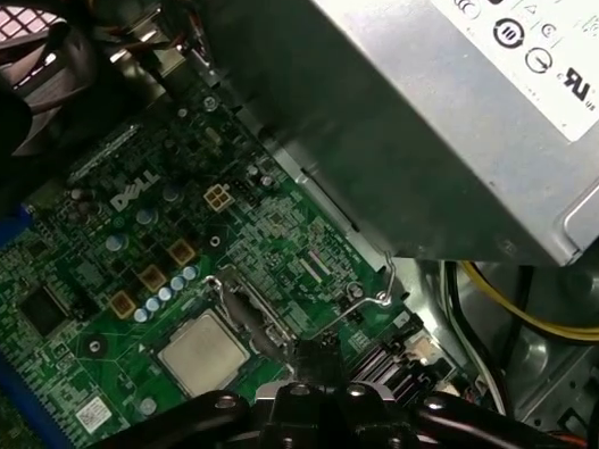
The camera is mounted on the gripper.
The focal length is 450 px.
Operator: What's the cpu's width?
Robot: Maybe 3.3 cm.
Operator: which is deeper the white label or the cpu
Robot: Probably the cpu.
